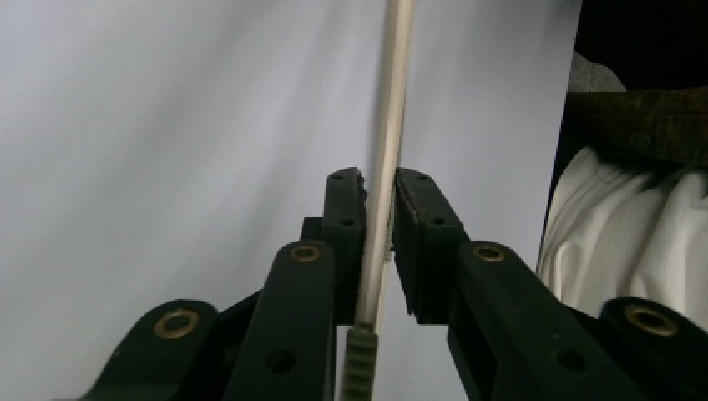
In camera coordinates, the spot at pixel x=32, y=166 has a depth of 4.7 in.
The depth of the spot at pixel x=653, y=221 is 9.4 in.
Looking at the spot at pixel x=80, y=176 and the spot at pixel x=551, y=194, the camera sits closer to the spot at pixel x=80, y=176.
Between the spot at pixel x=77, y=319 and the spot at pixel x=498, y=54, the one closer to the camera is the spot at pixel x=77, y=319.
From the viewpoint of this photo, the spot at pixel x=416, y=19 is 8.2 in away.
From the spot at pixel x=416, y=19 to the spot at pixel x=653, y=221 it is 8.0 in.
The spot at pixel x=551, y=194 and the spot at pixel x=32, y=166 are 12.3 in apart.
